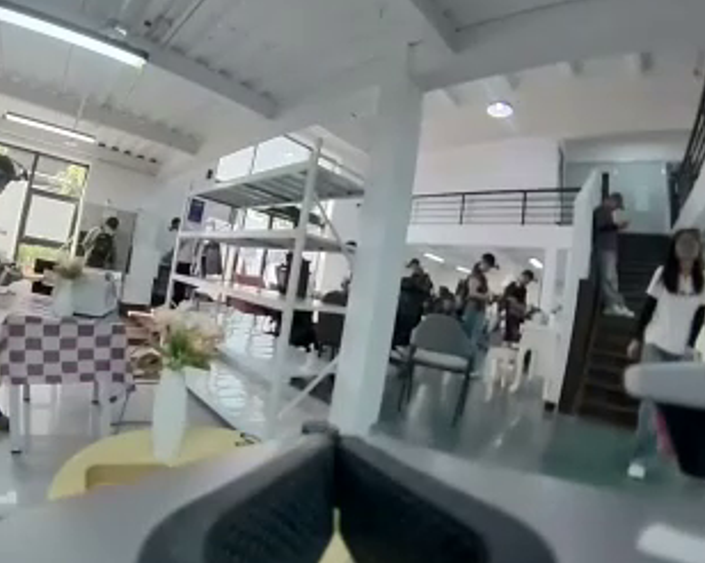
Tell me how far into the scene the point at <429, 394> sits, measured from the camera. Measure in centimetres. 308.3 cm
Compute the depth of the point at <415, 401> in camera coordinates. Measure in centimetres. 282.1 cm
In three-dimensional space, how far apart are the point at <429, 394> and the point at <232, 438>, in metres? 2.537 m
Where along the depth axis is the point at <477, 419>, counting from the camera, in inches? 101.3 in
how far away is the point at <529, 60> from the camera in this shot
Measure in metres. 1.693 m
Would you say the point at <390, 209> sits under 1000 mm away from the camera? no
